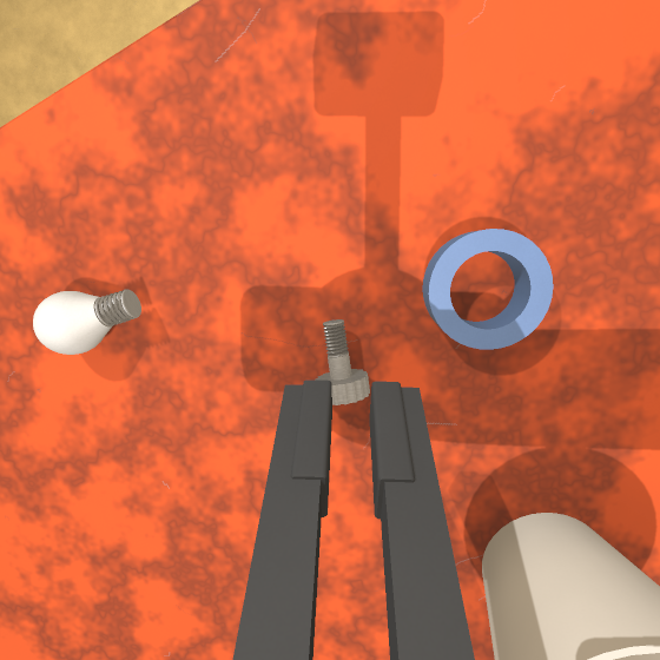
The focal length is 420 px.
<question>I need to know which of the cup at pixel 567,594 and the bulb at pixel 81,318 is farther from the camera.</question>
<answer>The bulb is further away.</answer>
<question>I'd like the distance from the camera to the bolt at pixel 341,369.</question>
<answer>It's roughly 18.5 centimeters from the lens.</answer>
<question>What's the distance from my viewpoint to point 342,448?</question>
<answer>21.0 centimeters or so.</answer>
